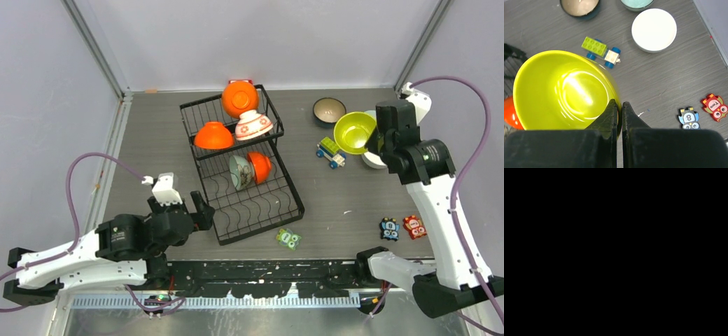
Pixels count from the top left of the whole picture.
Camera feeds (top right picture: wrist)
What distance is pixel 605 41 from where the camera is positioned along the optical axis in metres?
0.48

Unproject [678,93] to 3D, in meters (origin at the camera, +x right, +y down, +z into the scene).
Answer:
(0.182, 0.028, 0.434)

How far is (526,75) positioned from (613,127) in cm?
11.4

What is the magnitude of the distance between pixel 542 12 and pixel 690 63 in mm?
515

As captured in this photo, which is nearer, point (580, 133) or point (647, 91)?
point (580, 133)

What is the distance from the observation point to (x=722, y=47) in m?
0.43

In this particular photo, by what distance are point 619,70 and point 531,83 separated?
325mm

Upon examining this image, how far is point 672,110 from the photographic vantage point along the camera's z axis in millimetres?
431

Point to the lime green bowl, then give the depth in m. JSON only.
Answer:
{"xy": [561, 91], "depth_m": 0.183}

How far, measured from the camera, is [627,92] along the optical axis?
458 mm

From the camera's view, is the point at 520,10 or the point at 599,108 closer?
the point at 599,108

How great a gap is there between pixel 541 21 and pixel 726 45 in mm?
585

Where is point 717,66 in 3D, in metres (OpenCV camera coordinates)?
(0.294, -0.050, 0.423)

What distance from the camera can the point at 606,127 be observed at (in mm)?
81

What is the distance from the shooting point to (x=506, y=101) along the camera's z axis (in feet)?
1.32

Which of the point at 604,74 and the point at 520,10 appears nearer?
the point at 604,74

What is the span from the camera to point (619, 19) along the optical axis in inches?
19.11

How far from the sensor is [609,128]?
80 mm
